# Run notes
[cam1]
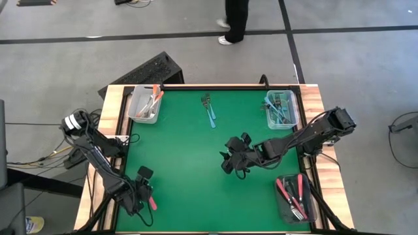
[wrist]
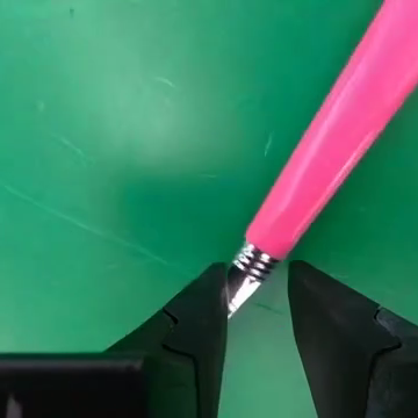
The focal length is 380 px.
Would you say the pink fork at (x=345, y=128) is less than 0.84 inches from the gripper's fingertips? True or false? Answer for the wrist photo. false
